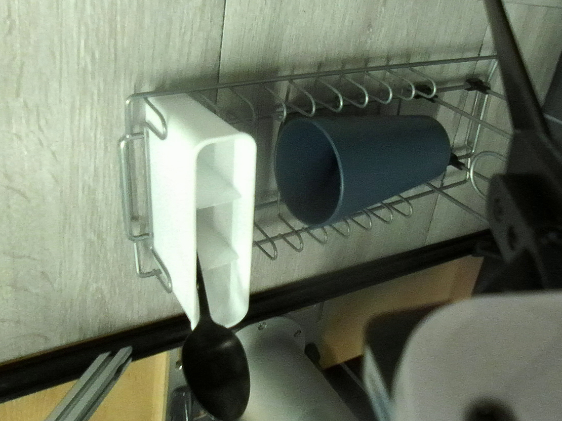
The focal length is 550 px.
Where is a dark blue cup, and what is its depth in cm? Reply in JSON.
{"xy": [350, 158], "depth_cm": 42.0}
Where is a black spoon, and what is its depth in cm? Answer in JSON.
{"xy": [214, 358], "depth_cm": 34.6}
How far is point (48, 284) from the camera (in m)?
0.422
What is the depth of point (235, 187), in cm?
36.7
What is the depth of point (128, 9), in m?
0.367
